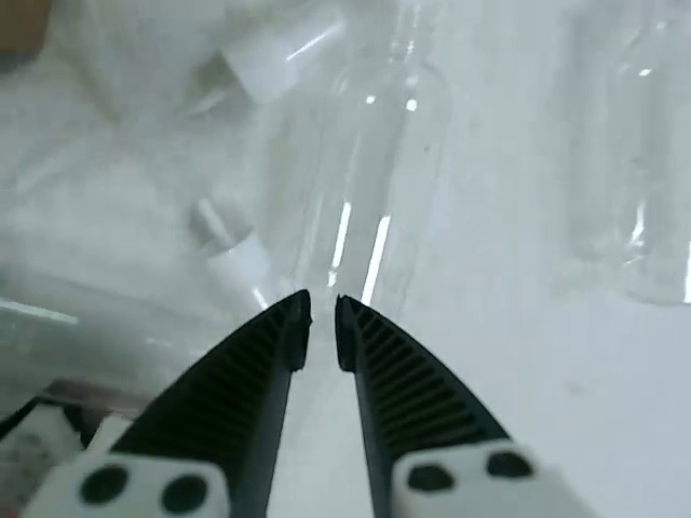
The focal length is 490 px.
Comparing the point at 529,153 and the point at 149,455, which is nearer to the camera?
the point at 149,455

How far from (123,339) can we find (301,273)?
7.8 centimetres

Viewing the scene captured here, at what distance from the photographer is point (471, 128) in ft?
0.629

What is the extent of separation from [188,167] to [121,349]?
0.267 ft

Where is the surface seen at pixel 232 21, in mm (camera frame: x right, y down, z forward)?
(-44, -86, 175)

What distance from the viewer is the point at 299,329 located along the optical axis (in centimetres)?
12.8

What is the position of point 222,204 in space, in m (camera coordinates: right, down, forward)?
(-0.051, -0.022, 0.191)

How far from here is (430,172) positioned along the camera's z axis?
0.195m

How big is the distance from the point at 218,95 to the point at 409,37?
74 millimetres

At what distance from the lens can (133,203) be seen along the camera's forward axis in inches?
7.38

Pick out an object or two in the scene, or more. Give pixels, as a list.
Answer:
- clear uncapped bottle [373,206]

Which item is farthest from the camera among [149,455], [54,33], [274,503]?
[274,503]

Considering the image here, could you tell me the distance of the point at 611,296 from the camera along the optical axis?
219mm

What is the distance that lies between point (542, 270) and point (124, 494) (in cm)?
18.4

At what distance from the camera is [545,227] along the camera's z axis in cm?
20.6

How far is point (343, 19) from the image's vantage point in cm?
17.8

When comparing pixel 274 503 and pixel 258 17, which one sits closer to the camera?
pixel 258 17

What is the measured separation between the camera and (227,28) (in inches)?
6.92
